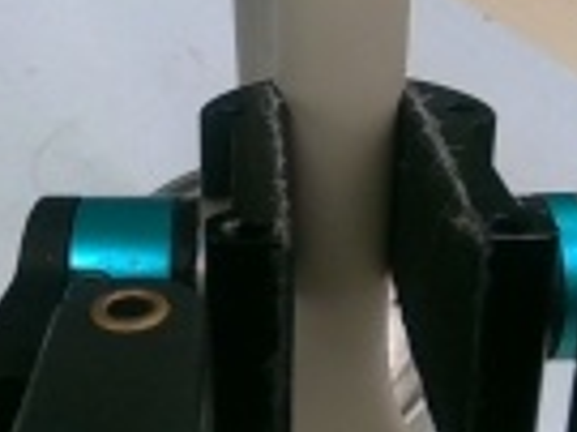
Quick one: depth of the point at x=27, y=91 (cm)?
It's 43.0 centimetres away.
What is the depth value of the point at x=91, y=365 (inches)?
Maybe 2.5 inches.
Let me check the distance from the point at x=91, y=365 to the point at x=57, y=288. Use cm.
1.9 centimetres
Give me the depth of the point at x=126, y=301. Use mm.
Around 70 millimetres.
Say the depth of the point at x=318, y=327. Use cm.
That's 12.0 centimetres.
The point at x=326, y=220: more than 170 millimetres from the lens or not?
No
